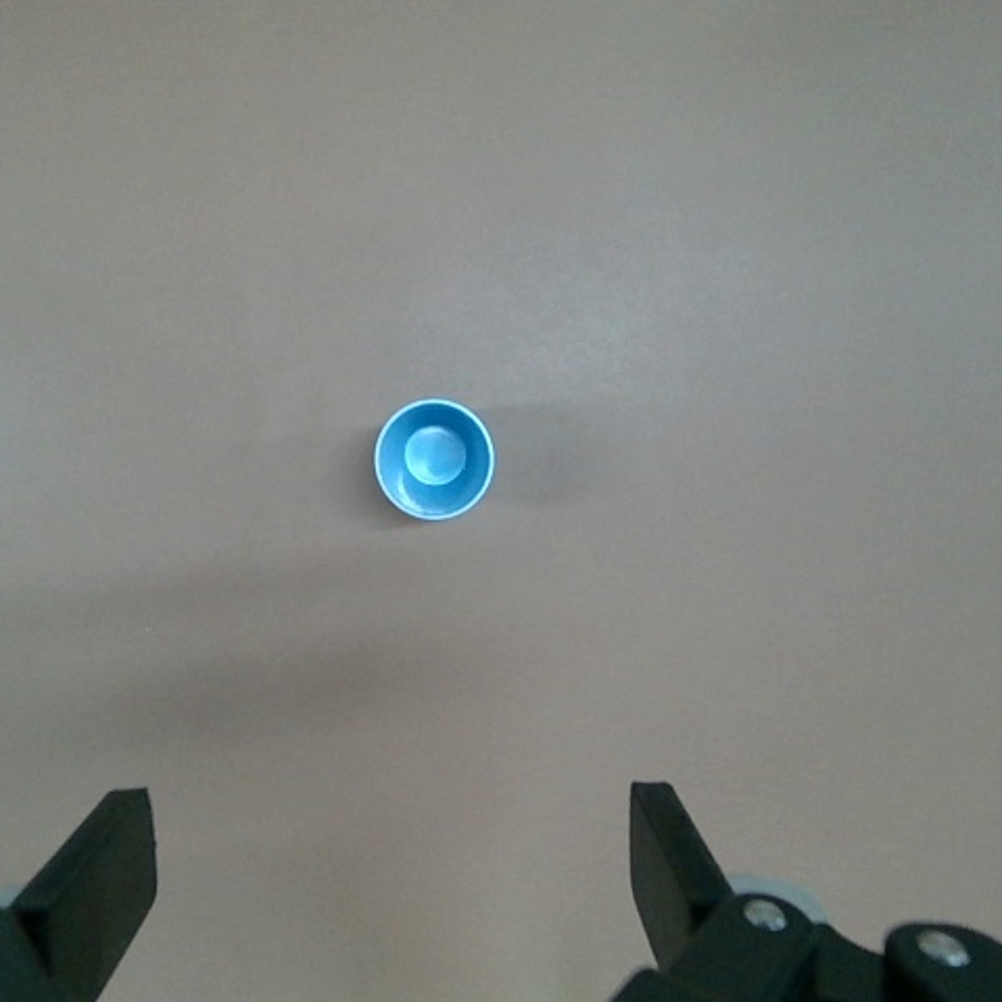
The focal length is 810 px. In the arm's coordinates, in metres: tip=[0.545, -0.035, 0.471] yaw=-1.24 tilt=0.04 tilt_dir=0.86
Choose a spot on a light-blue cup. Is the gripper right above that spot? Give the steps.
Light-blue cup: pixel (433, 449)
Spot straight below the gripper: (440, 532)
Error right in the picture ≈ -0.004 m
Error up in the picture ≈ 0.066 m
Picture right, in the arm's axes = (cos(yaw), sin(yaw)) = (cos(-1.24), sin(-1.24)) = (0.325, -0.946)
Picture up, in the arm's axes = (-sin(yaw), cos(yaw)) = (0.946, 0.325)
Move = error right × picture right + error up × picture up = -0.004 × (0.325, -0.946) + 0.066 × (0.946, 0.325) = (0.061, 0.025) m
Goal = tip + move = (0.545, -0.035) + (0.061, 0.025) = (0.606, -0.010) m
Length of the move = √(0.061² + 0.025²) = 0.066 m
Lined up (within 0.02 m)? 0.066 ≥ 0.02, so no
